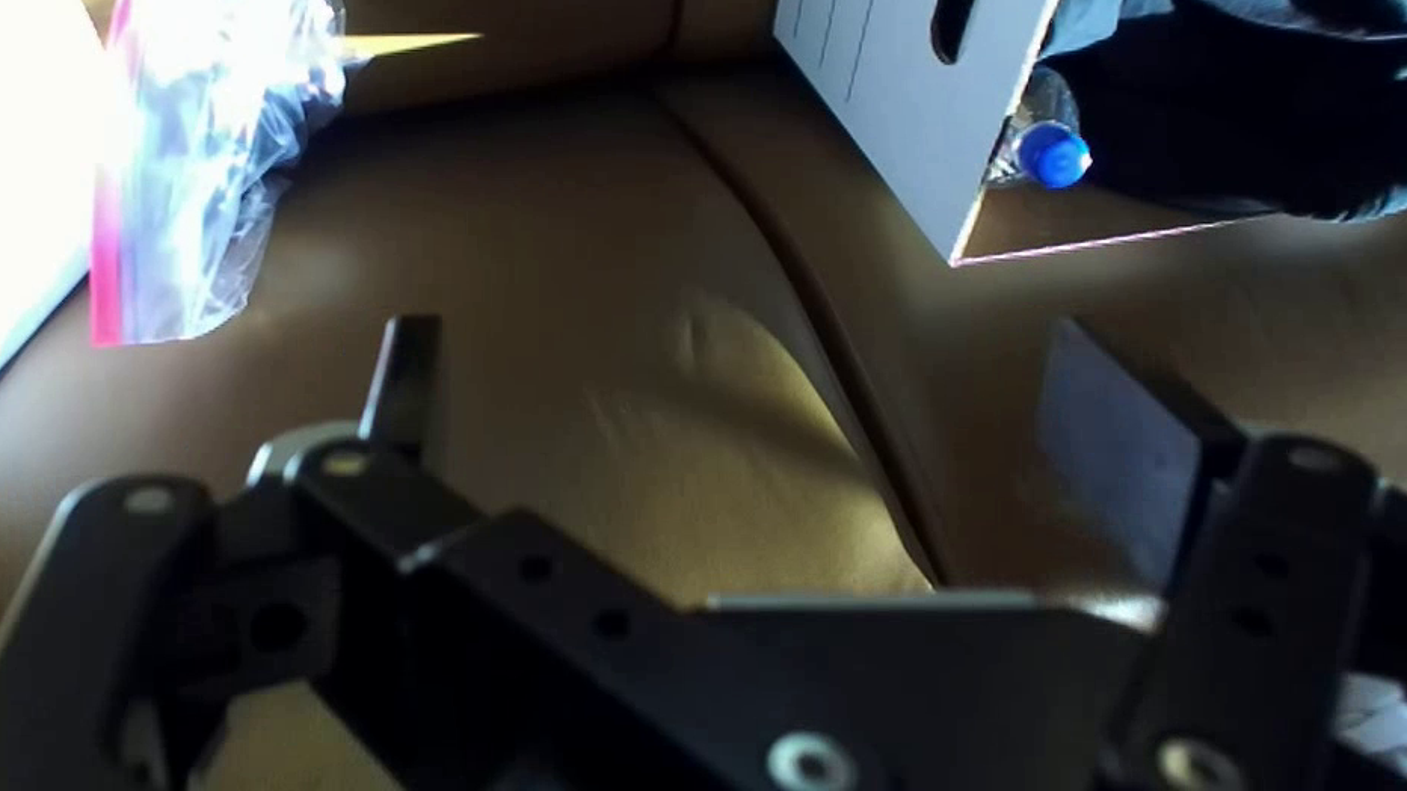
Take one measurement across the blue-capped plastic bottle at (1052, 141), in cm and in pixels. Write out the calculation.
True span ~ 4.6 cm
Edge pixels: (1008, 122), (1090, 157)
Span in the image = sqrt((1090 - 1008)**2 + (157 - 122)**2) = 89 px
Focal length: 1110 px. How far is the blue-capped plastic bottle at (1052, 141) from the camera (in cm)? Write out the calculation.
Distance = focal length * true span / span in the image = 1110 * 4.6 / 89 = 57.4 cm
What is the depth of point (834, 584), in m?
0.58
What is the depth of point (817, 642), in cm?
9.2
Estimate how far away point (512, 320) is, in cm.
65.7
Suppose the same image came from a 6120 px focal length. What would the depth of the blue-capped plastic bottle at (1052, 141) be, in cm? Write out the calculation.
Distance = focal length * true span / span in the image = 6120 * 4.6 / 89 = 316.3 cm
